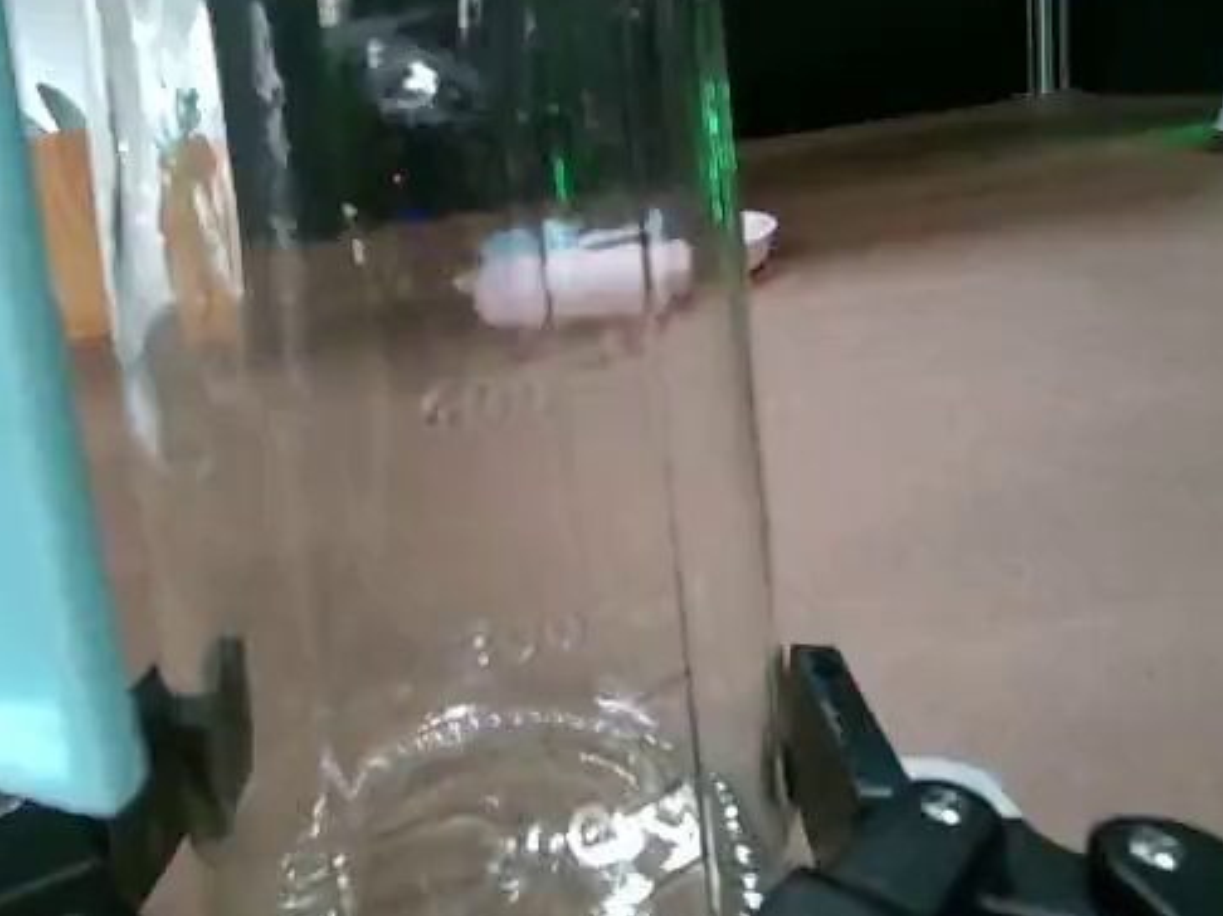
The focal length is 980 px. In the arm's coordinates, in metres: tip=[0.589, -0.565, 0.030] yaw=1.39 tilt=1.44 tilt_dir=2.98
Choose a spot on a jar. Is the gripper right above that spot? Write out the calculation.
Jar: pixel (421, 215)
Going straight down, the gripper lands at: (543, 817)
Gap right in the picture ~ 0.004 m
Gap up in the picture ~ -0.021 m (measured parallel to the ground, though from here the point appears above the landing spot)
Picture right, in the arm's axes = (cos(yaw), sin(yaw)) = (cos(1.39), sin(1.39)) = (0.180, 0.984)
Picture up, in the arm's axes = (-sin(yaw), cos(yaw)) = (-0.984, 0.180)
Move = gap right * picture right + gap up * picture up = 0.004 * (0.180, 0.984) + (-0.021) * (-0.984, 0.180) = (0.021, 0.000) m
Goal = tip + move = (0.589, -0.565) + (0.021, 0.000) = (0.610, -0.565) m
Length of the move = sqrt(0.021**2 + 0.000**2) = 0.021 m
Lined up (within 0.02 m)? 0.021 >= 0.02, so no
